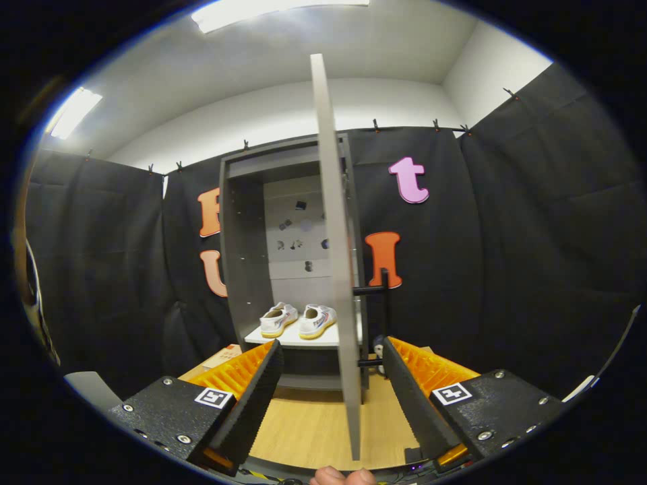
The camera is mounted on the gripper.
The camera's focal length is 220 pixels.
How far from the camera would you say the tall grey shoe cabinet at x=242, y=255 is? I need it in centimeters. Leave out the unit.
64.7
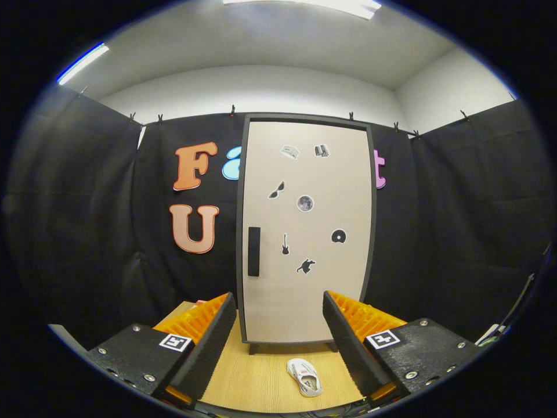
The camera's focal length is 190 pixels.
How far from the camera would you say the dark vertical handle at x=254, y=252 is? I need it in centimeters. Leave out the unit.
45.9
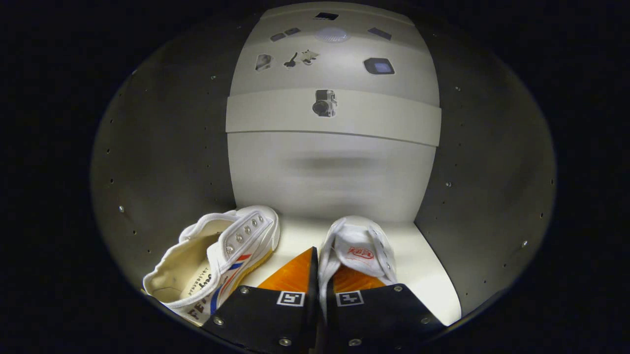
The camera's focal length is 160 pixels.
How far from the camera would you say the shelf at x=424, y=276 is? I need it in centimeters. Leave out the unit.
13.3
